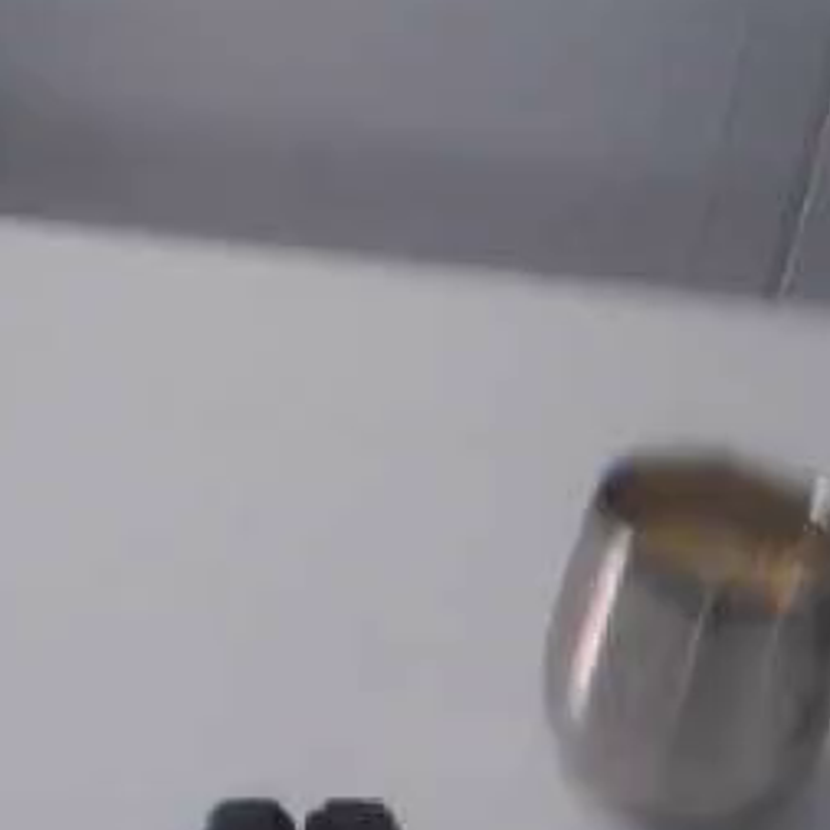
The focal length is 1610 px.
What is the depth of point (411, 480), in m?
0.566
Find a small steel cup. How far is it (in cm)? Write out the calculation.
Location: (713, 579)
Endpoints: (651, 819), (746, 464)
Size in the image = √((746 - 651)² + (819 - 464)²) = 367 px
Real size ≈ 9.7 cm
Distance from the camera = focal length · real size / size in the image = 1610 · 9.7 / 367 = 42.6 cm
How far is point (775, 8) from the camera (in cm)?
107.2
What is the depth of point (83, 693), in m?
0.444
